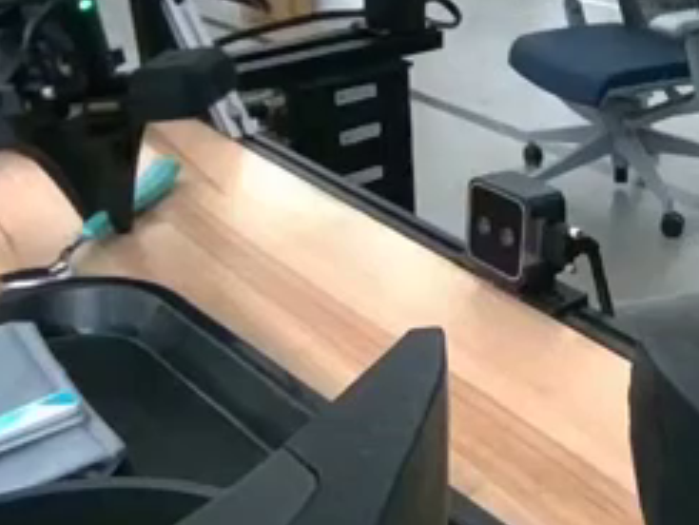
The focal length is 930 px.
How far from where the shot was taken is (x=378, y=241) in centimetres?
56.5

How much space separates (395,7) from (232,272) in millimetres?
522

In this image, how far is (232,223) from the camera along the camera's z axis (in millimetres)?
611

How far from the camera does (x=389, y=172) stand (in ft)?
3.296

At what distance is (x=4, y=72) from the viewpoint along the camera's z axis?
0.481 meters

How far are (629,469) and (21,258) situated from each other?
0.407m

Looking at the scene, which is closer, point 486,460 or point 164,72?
point 486,460

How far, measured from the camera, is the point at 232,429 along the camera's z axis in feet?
1.335

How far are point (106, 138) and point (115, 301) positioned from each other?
0.304 ft

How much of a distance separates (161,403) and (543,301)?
19.3 centimetres

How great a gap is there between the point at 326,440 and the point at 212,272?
1.579 feet

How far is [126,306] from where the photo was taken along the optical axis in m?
0.484

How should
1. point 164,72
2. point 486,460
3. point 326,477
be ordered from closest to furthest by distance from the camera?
1. point 326,477
2. point 486,460
3. point 164,72

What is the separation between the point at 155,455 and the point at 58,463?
0.141 ft

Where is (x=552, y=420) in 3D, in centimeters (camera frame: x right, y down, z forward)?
(8.5, 6.6, 38.5)

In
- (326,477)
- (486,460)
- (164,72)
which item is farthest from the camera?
(164,72)

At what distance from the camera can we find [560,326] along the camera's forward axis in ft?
1.486

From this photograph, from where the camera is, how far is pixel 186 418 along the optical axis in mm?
419

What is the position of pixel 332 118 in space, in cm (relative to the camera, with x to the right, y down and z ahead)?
(-1.5, -14.7, 94.3)

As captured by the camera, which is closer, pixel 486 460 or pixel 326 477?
pixel 326 477

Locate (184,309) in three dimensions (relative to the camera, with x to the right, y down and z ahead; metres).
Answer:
(-0.079, 0.022, 0.463)

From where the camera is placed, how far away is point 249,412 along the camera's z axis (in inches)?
15.99
